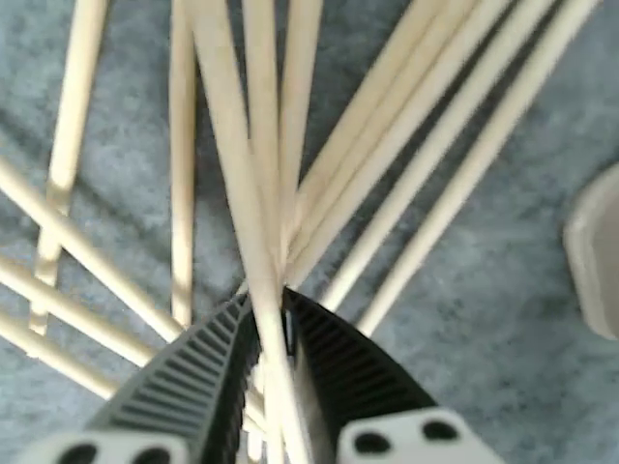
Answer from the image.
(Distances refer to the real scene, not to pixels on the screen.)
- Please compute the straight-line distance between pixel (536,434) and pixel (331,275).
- Approx. 0.116 metres.
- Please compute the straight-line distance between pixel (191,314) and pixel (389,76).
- Approx. 0.092 metres.
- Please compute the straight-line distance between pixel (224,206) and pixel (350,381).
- Approx. 0.060 metres.
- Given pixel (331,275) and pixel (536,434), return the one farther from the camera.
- Pixel (536,434).
